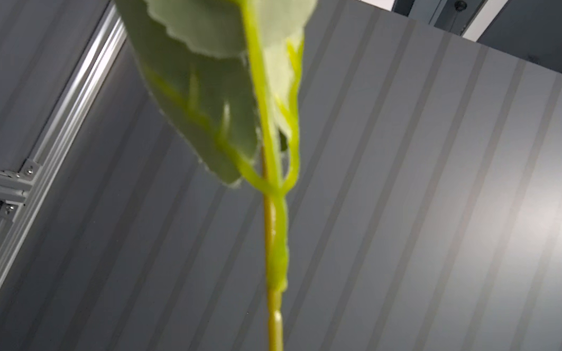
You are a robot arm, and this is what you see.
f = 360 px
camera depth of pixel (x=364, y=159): 53.5 centimeters
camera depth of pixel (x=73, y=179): 56.8 centimeters
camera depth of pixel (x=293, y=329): 50.0 centimeters
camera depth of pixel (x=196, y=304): 51.7 centimeters
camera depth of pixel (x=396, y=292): 50.0 centimeters
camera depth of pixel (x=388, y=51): 56.0 centimeters
